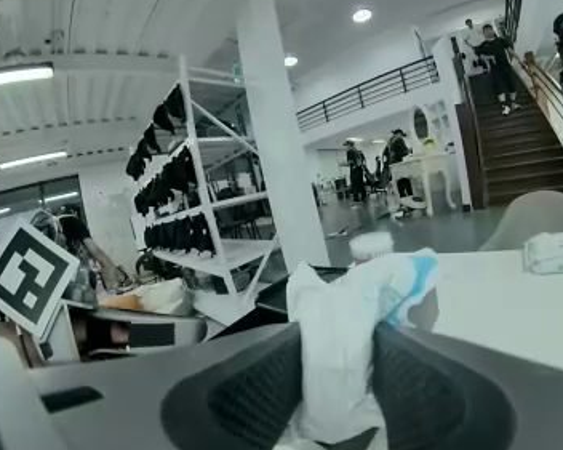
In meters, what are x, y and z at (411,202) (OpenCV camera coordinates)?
(1.815, -0.303, 3.045)

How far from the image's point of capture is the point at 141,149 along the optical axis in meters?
2.259

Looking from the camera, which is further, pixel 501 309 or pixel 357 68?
pixel 357 68

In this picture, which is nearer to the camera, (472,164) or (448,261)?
(448,261)

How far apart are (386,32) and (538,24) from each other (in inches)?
203.04

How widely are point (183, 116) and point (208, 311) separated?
1.620 m

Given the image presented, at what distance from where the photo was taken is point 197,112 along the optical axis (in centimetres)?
168.2

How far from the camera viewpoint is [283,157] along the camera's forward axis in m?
1.665

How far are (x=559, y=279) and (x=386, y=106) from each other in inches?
288.67

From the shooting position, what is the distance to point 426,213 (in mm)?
2856

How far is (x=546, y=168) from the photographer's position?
181.9cm

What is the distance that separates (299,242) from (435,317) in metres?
1.448

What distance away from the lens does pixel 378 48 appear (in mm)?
5962

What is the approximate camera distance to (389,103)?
236.90 inches

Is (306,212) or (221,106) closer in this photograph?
(306,212)

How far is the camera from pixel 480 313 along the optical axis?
0.260 meters

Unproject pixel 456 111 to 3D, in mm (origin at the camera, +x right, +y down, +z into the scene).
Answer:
(1979, -1330, 2134)
